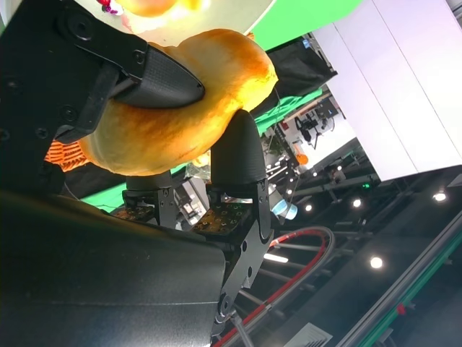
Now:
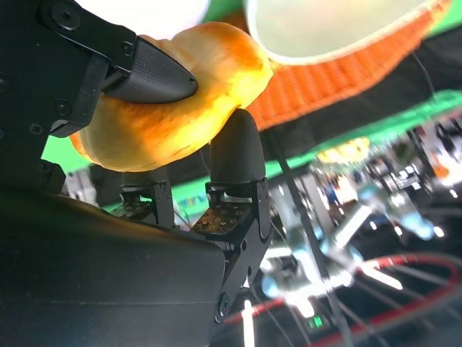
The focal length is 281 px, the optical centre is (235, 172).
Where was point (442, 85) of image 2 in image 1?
[284, 92]
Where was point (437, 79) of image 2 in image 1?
[281, 87]
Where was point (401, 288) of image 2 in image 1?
[287, 261]
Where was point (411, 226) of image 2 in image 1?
[279, 211]
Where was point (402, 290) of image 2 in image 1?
[288, 263]
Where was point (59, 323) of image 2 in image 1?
on the gripper
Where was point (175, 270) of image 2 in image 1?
on the gripper
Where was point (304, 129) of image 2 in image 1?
hidden
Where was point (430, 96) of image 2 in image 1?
[277, 101]
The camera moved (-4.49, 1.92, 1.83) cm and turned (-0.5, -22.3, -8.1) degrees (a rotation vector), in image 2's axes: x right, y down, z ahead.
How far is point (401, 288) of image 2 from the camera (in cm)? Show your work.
In image 1: (287, 261)
Lens distortion: small
Without the rotation = (287, 261) rotated by (0.5, 22.3, 8.1) degrees = (399, 288)
Parallax in x = 399 - 401 = -2 px, too small to triangulate
Depth ~ 449.5 cm
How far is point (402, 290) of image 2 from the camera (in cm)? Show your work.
In image 1: (288, 263)
Lens distortion: small
Without the rotation = (288, 263) rotated by (0.5, 22.3, 8.1) degrees = (400, 291)
Parallax in x = 400 - 402 = -2 px, too small to triangulate
Depth ~ 445.3 cm
